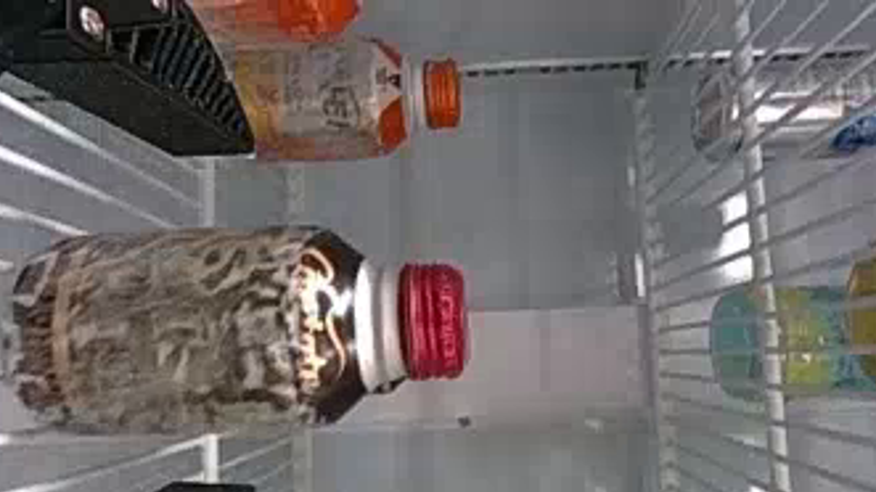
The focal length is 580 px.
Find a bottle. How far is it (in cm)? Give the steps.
Position in the image: (186, 329)
Endpoints: (6, 335), (466, 322)
Apparent size = sqrt((466 - 6)**2 + (335 - 322)**2) = 460 px
True size ~ 13.2 cm
Distance from the camera = focal length * true size / apparent size = 580 * 13.2 / 460 = 16.6 cm
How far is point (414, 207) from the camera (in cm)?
47.7
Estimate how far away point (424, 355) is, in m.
0.184
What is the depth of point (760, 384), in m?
0.280
